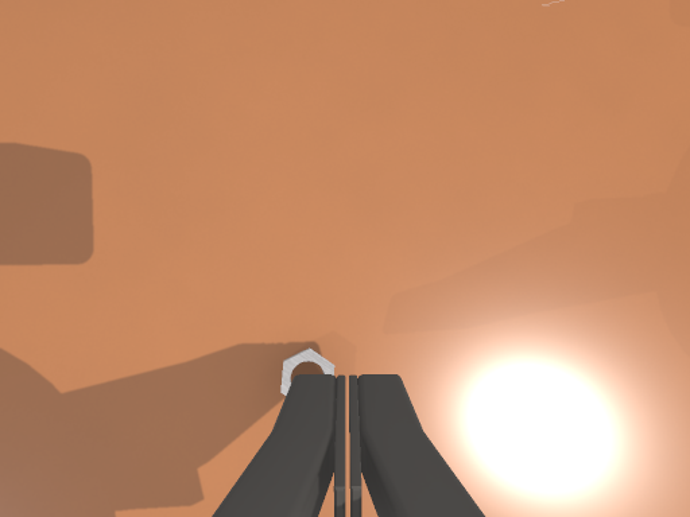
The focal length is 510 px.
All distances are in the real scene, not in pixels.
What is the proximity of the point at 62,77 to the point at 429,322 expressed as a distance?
0.119 m

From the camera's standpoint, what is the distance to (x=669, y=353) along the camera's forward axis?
0.477 ft

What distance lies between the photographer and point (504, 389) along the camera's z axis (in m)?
0.139

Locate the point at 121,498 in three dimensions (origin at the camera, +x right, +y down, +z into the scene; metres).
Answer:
(-0.055, 0.059, 0.126)

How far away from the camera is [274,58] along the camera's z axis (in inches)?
5.73

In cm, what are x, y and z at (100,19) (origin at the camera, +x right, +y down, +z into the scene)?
(-6.8, -6.6, 14.2)

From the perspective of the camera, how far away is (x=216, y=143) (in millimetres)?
140

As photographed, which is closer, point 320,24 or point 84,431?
point 84,431

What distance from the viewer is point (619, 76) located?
156 millimetres

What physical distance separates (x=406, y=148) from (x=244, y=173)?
0.046 meters

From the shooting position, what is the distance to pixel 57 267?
5.18 inches

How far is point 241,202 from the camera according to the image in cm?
13.9

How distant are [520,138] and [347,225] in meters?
0.058

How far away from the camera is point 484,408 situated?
0.138m

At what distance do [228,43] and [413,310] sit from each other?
0.298 ft
